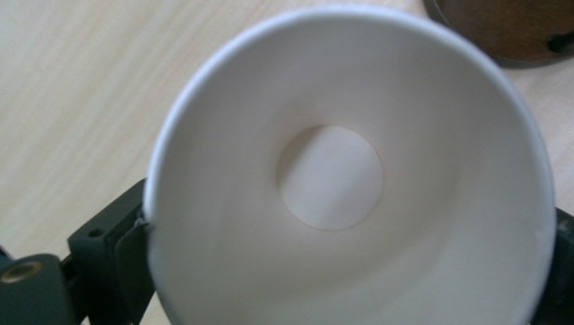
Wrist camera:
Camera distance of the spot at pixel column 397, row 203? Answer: I'd estimate 14 centimetres.
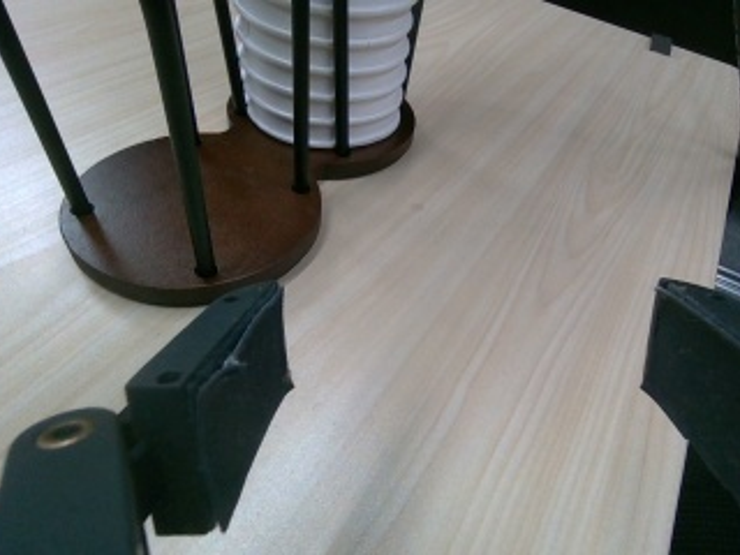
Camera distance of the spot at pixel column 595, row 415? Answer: I'd estimate 19 centimetres.
